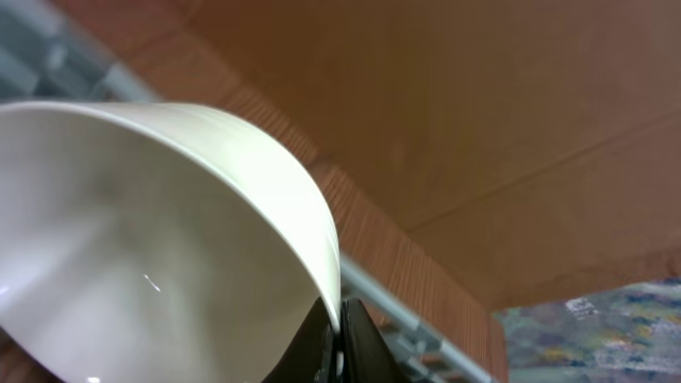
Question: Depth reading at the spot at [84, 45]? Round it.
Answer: 0.19 m or so.

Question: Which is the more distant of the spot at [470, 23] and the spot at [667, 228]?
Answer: The spot at [667, 228] is further away.

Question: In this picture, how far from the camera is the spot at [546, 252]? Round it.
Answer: It's roughly 0.43 m from the lens.

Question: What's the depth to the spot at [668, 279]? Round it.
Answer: Around 0.40 m.

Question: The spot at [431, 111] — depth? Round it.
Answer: Roughly 0.36 m.

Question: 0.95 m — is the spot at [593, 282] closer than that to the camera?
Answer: yes

